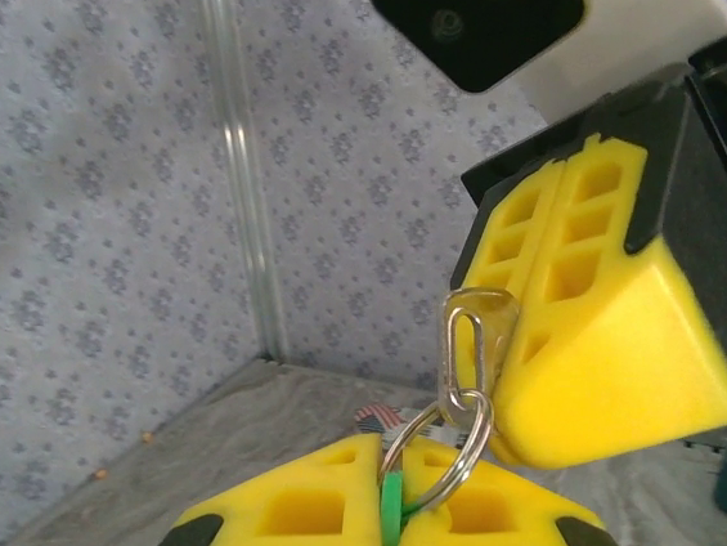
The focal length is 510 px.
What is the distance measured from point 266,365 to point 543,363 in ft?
2.82

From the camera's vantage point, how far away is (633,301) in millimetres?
76

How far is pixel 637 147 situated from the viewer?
93 millimetres

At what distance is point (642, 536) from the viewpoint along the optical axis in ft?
1.59

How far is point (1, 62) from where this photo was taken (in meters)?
0.55

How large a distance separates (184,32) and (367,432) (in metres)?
0.63

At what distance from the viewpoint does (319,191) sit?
81.9cm

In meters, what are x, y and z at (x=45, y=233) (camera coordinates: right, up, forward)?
(-0.374, 0.046, 0.602)

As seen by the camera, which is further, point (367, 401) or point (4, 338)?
point (367, 401)

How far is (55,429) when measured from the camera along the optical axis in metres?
0.63

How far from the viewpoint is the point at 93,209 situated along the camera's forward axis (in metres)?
0.65

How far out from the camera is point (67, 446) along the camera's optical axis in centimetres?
64.2

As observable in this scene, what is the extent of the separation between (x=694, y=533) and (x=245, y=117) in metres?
0.81

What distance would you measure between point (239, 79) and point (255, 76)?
0.03m

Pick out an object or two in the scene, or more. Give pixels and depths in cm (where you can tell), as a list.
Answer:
- silver key [449, 352]: 8.8 cm
- silver keyring [476, 444]
- keys [391, 518]: 6.9 cm

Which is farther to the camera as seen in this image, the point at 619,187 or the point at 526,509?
the point at 619,187

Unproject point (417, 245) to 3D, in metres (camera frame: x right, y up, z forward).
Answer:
(0.083, 0.042, 0.770)

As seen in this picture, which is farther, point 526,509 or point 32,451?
point 32,451
